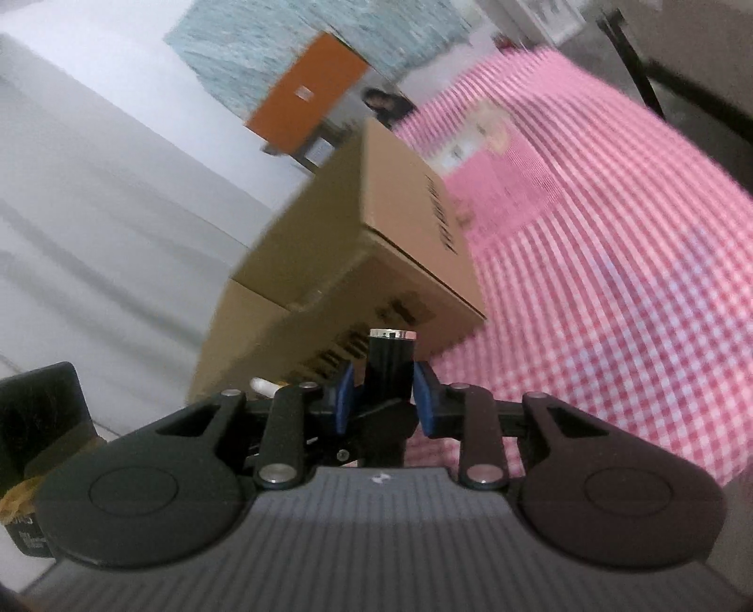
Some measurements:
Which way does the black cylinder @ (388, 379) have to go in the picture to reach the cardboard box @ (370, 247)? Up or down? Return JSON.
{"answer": "up"}
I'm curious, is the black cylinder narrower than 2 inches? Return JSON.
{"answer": true}
